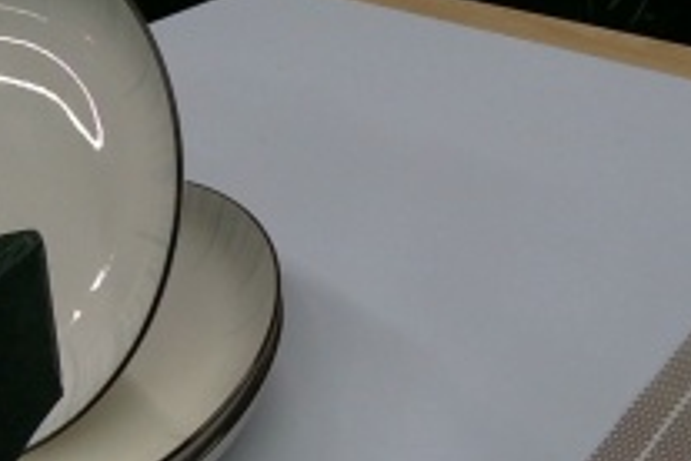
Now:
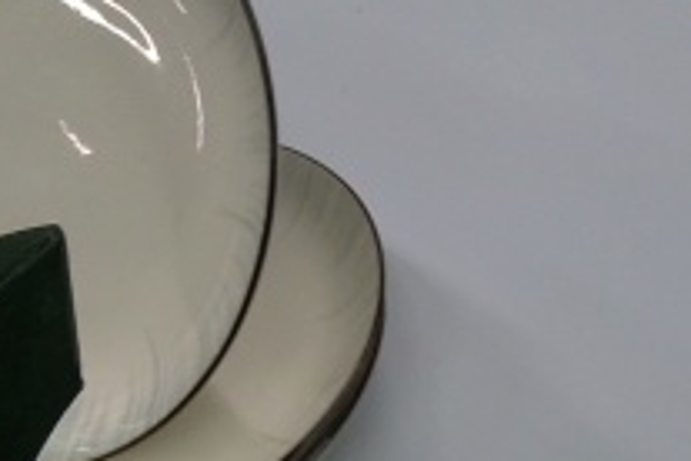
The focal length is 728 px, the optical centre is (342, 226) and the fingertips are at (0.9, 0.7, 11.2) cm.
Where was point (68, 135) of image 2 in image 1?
out of view
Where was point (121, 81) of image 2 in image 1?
[47, 125]
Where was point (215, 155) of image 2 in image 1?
[128, 185]
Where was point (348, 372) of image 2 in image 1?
[247, 367]
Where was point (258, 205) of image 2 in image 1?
[166, 223]
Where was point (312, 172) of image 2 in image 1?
[222, 206]
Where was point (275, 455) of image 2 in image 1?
[178, 442]
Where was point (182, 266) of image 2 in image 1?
[96, 278]
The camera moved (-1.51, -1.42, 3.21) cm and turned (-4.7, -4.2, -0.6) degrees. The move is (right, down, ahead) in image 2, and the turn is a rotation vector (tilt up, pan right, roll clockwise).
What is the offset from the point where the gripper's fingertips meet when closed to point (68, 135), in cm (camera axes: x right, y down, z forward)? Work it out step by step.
Match in image 1: out of view, so can't triangulate
Depth ≈ 22.0 cm
Right of the camera = (x - centre x) × depth / focal length = (68 - 342) × 22.0 / 728 = -8.3 cm
Down from the camera = (y - centre y) × depth / focal length = (135 - 226) × 22.0 / 728 = -2.8 cm
Offset = (right, down, depth) - fingertips = (-8.3, -2.8, 22.0) - (0.9, 0.7, 11.2) = (-9.2, -3.5, 10.8) cm
Would closing now pinch that exact spot? no
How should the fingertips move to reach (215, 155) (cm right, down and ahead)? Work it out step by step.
Match in image 1: (128, 185)
Lens distortion: small
With the camera's turn undone = (128, 185) rotated by (4.7, 4.2, 0.6) degrees = (184, 124)
Shift in x = 184 - 215 = -31 px
Pixels from centre = 184 - 342 = -158 px
Depth = (focal length × move right - pixels from centre × move ahead) / shift = (728 × (-1.51) - (-158) × 3.21) / (-31) = (-1099.28 - (-507.18)) / (-31) = -592.1 / (-31) = 19.1 cm
Right of the camera = (x - centre x) × depth / focal length = (215 - 342) × 19.1 / 728 = -3.3 cm
Down from the camera = (y - centre y) × depth / focal length = (155 - 226) × 19.1 / 728 = -1.9 cm
Offset = (right, down, depth) - fingertips = (-3.3, -1.9, 19.1) - (0.9, 0.7, 11.2) = (-4.2, -2.6, 7.9) cm
Would closing now pinch that exact spot? no
